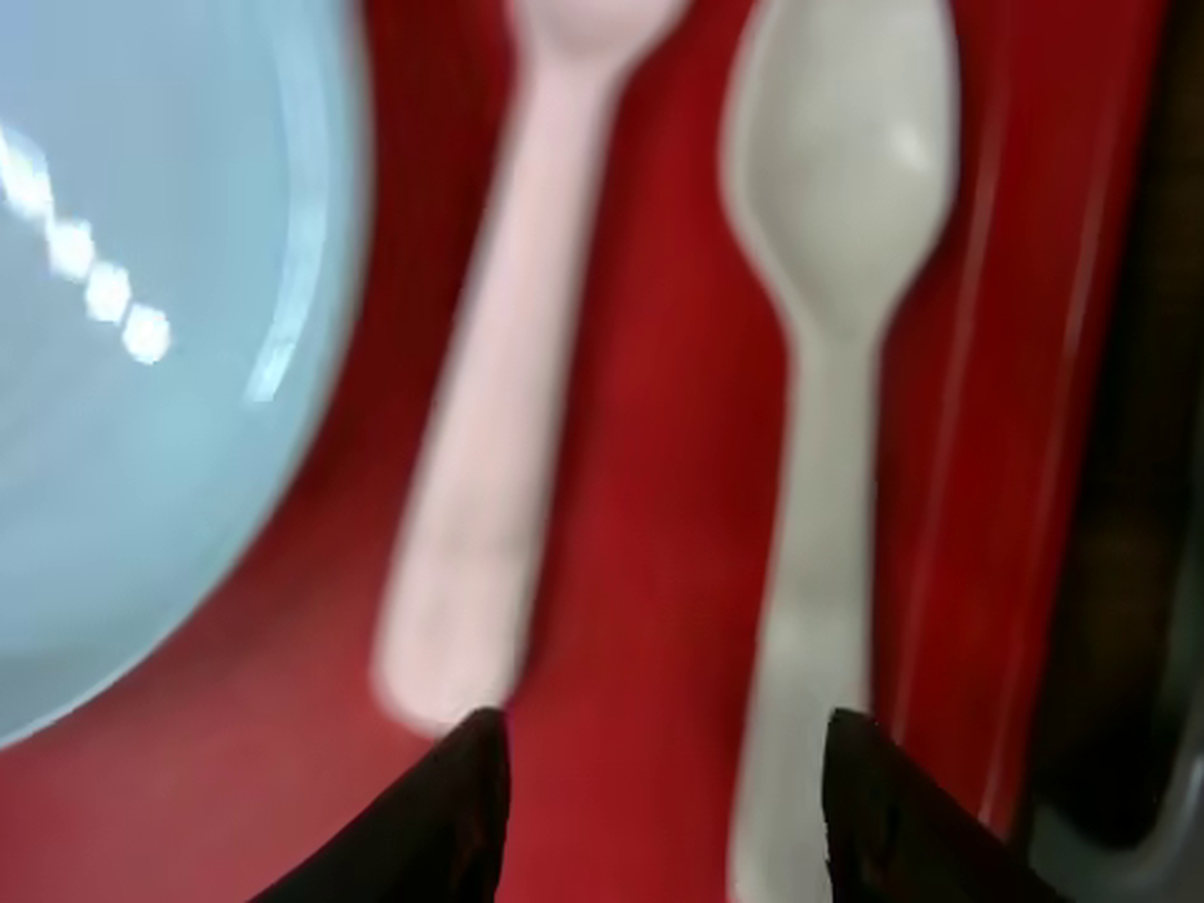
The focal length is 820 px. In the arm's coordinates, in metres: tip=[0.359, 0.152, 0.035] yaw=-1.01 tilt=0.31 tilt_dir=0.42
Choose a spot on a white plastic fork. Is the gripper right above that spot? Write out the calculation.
White plastic fork: pixel (487, 430)
Where the gripper would land: (656, 622)
Error right in the picture ≈ -0.026 m
Error up in the picture ≈ 0.033 m
Picture right, in the arm's axes = (cos(yaw), sin(yaw)) = (cos(-1.01), sin(-1.01)) = (0.532, -0.847)
Picture up, in the arm's axes = (-sin(yaw), cos(yaw)) = (0.847, 0.532)
Move = error right · picture right + error up · picture up = -0.026 · (0.532, -0.847) + 0.033 · (0.847, 0.532) = (0.014, 0.040) m
Target = tip + move = (0.359, 0.152) + (0.014, 0.040) = (0.373, 0.192) m
Distance to move = √(0.014² + 0.040²) = 0.042 m
Lined up (within 0.02 m)? 0.042 ≥ 0.02, so no
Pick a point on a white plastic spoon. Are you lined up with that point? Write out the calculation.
White plastic spoon: pixel (839, 227)
Where the gripper would land: (656, 622)
Error right in the picture ≈ 0.027 m
Error up in the picture ≈ 0.064 m
Picture right, in the arm's axes = (cos(yaw), sin(yaw)) = (cos(-1.01), sin(-1.01)) = (0.532, -0.847)
Picture up, in the arm's axes = (-sin(yaw), cos(yaw)) = (0.847, 0.532)
Move = error right · picture right + error up · picture up = 0.027 · (0.532, -0.847) + 0.064 · (0.847, 0.532) = (0.069, 0.011) m
Target = tip + move = (0.359, 0.152) + (0.069, 0.011) = (0.428, 0.163) m
Distance to move = √(0.069² + 0.011²) = 0.070 m
Lined up (within 0.02 m)? 0.070 ≥ 0.02, so no
